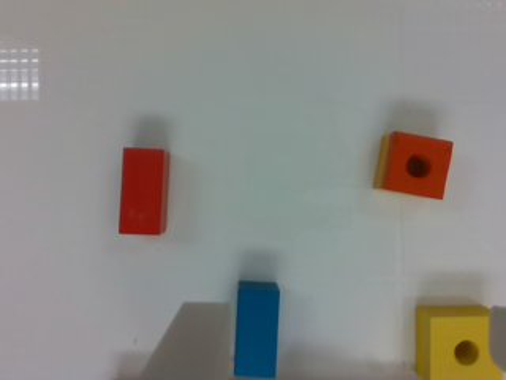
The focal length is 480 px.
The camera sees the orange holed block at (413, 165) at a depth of 34.5 cm.
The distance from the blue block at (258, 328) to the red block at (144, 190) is 12.3 cm.
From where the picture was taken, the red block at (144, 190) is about 33.4 cm away.
